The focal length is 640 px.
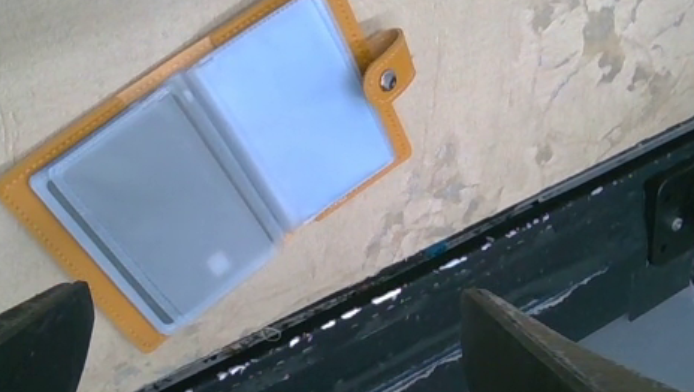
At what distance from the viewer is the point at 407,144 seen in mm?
312

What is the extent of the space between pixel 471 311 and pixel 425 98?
198mm

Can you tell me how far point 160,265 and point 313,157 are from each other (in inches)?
3.21

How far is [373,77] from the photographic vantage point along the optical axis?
270mm

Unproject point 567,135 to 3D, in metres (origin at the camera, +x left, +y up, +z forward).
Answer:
(-0.130, 0.036, 0.388)

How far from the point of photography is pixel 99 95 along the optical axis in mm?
241

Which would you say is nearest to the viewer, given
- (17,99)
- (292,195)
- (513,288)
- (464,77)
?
(17,99)

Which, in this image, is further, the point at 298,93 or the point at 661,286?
the point at 661,286

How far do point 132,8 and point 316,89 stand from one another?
81 mm

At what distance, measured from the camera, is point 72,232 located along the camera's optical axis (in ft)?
0.807

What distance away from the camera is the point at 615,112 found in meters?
0.402

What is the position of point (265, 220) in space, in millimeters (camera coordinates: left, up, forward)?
(37, -11, 288)

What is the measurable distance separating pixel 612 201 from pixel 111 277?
316 millimetres

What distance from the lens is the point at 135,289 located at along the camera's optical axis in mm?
267

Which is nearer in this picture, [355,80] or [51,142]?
[51,142]

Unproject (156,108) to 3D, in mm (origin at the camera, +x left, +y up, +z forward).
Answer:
(74, 34, 245)

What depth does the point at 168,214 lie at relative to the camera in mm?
262

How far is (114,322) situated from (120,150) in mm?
79

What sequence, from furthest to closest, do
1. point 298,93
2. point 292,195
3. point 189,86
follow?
point 292,195, point 298,93, point 189,86

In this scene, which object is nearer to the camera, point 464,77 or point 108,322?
point 108,322

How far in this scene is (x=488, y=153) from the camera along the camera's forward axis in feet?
1.179

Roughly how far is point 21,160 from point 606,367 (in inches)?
8.37

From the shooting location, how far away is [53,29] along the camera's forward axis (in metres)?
0.224
